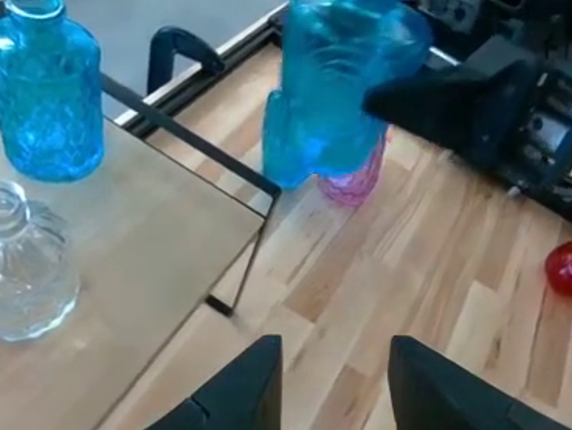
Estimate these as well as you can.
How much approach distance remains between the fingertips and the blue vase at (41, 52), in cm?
20.4

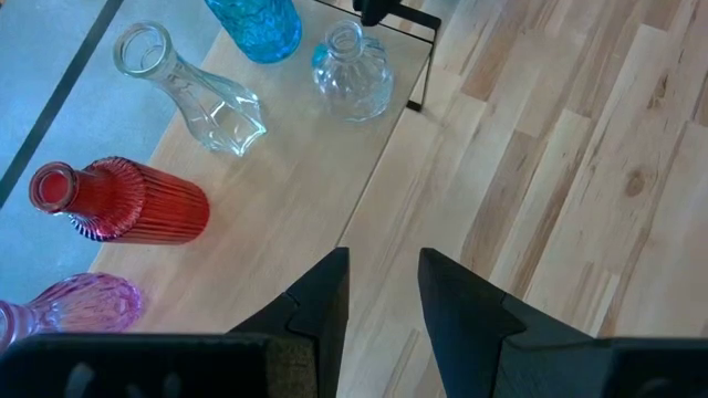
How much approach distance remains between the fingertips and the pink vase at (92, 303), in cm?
12.4

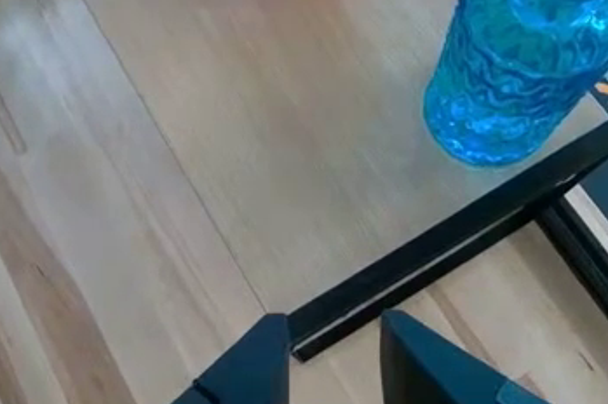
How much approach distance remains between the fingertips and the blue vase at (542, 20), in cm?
10.9

